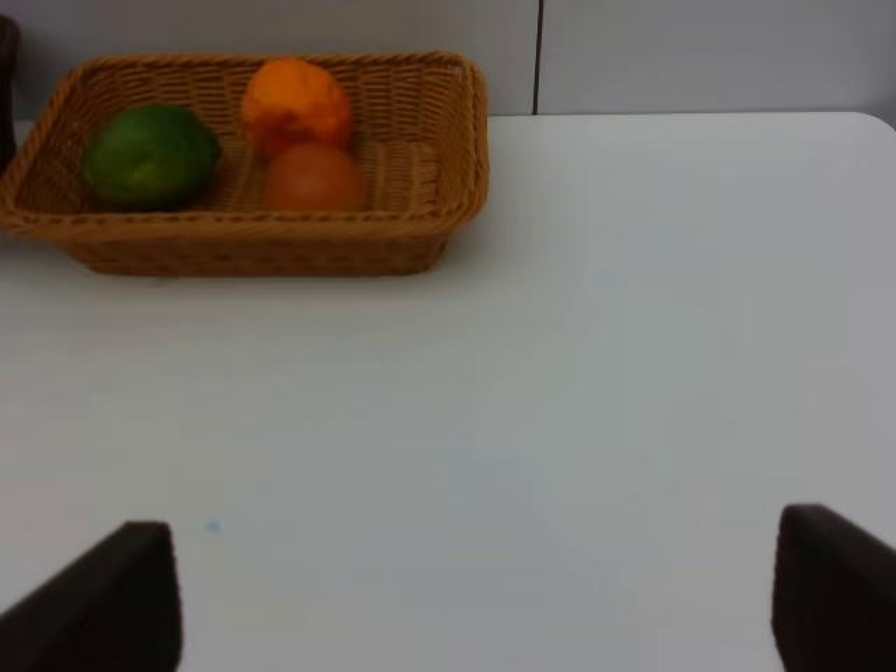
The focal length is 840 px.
> How wide do my fingers need to spread to hold the orange at (297, 104)? Measure in centimetres.
roughly 7.2 cm
> Give the depth of the tan basket at (422, 140) relative to the camera. Measure in centimetres.
roughly 63.9 cm
> i need the depth for the green fruit at (150, 160)
Measure in centimetres.
roughly 53.5 cm
